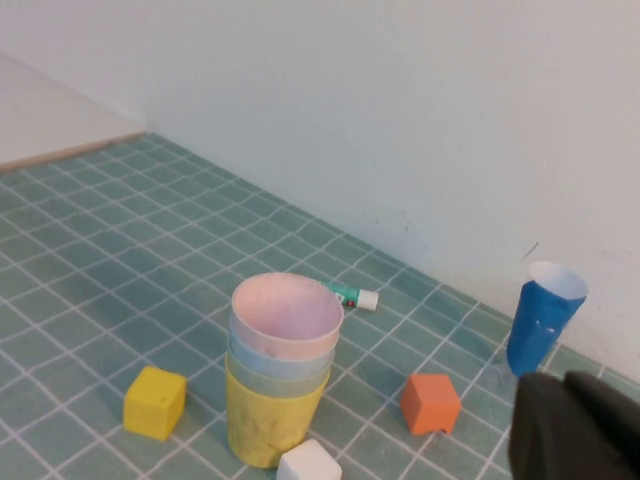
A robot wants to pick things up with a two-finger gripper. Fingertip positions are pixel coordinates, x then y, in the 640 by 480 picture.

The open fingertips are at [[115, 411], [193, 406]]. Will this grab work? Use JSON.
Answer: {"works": true}

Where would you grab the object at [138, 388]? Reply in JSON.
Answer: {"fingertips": [[121, 401], [189, 422]]}

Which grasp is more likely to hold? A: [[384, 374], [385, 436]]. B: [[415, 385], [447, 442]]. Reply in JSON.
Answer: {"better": "B", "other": "slips"}

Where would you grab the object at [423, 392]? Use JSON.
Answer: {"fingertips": [[398, 419], [460, 420]]}

